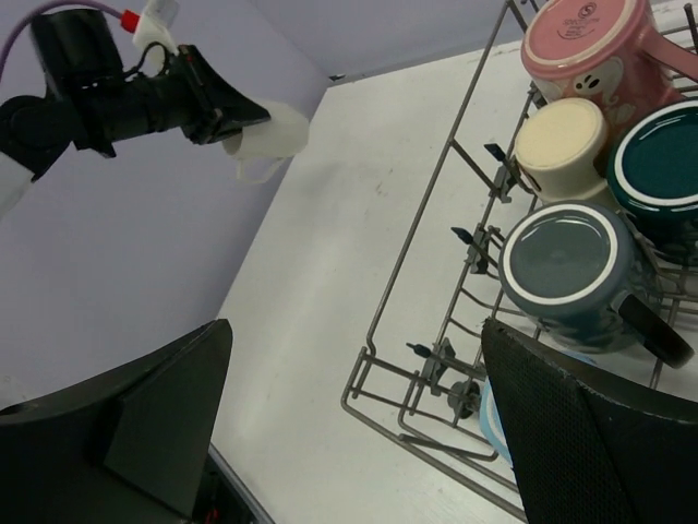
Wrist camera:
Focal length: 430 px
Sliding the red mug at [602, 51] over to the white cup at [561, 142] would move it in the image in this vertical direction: down.
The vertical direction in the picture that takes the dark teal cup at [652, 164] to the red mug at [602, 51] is up.
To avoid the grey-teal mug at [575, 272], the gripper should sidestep left.
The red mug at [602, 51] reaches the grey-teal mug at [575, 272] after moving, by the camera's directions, 33 mm to the left, 149 mm down and 26 mm back.
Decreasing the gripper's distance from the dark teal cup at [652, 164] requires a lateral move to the right.
